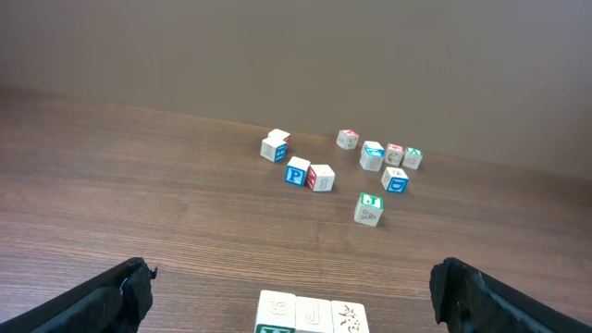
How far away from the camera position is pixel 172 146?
0.484 m

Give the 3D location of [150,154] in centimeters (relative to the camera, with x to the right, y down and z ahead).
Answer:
(-22.2, -1.9, 45.0)

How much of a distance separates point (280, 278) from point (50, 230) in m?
0.236

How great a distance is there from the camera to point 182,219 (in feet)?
1.138

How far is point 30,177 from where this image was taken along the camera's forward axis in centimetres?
35.9

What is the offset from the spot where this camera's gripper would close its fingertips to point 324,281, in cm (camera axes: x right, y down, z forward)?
(2.9, 8.4, 21.4)

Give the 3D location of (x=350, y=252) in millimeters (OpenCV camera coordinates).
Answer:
(62, 101, 354)

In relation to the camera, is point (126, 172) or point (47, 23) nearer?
point (126, 172)

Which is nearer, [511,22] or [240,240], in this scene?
[240,240]

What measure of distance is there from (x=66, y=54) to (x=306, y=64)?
441 millimetres

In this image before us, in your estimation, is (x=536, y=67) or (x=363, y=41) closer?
(x=363, y=41)

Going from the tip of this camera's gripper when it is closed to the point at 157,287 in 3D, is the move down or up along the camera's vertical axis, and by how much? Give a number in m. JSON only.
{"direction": "down", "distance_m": 0.074}

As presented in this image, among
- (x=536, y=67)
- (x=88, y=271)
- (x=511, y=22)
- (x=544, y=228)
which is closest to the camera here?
(x=88, y=271)

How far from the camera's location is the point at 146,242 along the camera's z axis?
30.8 cm

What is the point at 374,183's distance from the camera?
504 millimetres

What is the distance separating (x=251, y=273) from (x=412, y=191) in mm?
325

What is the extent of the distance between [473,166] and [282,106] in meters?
0.434

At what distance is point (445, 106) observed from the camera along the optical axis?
2.029 feet

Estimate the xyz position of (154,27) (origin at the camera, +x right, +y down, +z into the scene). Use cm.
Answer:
(-25.1, -24.7, 52.4)

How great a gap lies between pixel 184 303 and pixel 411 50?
0.548 metres

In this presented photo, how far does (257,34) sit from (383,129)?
12.43 inches

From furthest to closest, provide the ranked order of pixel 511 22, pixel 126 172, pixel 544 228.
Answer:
pixel 511 22, pixel 544 228, pixel 126 172

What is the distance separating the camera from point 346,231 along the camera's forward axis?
1.266 ft

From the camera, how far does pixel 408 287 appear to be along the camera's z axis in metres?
0.324

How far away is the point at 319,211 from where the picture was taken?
1.351 ft

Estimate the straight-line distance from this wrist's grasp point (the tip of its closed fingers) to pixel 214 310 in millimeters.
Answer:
200

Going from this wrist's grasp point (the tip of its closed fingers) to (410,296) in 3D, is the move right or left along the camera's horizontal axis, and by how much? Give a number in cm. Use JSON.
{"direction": "right", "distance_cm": 11.9}
